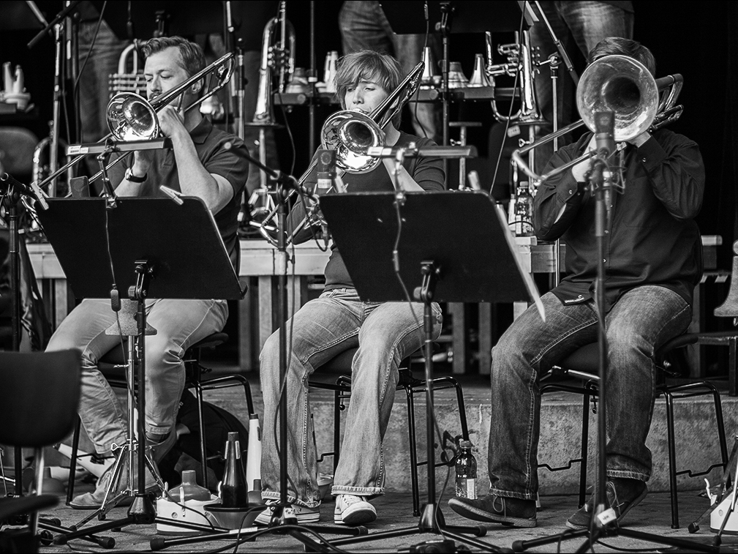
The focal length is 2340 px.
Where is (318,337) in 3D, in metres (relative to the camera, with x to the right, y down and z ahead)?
(-0.17, 0.21, 8.08)

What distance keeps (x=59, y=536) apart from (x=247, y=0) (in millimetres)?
4983

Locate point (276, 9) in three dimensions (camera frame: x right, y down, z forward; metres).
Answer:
(-0.47, -1.37, 12.01)

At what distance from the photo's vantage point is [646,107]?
7.27 m

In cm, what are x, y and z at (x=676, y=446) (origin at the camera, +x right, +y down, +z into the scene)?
(119, 65, 903)

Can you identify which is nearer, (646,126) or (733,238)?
(646,126)

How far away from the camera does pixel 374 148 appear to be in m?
6.58

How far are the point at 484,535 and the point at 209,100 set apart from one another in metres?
4.95

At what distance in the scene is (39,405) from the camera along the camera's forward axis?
586cm

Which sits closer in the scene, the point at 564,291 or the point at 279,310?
the point at 564,291

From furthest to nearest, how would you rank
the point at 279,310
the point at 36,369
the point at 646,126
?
the point at 279,310 → the point at 646,126 → the point at 36,369

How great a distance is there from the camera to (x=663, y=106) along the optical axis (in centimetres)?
778

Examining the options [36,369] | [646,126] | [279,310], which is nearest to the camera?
[36,369]

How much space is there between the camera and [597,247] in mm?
7001

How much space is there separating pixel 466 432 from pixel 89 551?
1.67 meters

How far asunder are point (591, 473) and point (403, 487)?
0.81 meters

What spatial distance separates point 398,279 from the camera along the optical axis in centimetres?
691

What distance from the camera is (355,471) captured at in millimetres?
7614

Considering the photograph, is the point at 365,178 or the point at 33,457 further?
the point at 33,457

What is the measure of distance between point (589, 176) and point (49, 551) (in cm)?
212

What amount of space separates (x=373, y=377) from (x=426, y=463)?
1.36 metres

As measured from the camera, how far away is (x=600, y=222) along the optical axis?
20.9ft

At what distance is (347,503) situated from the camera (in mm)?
7602
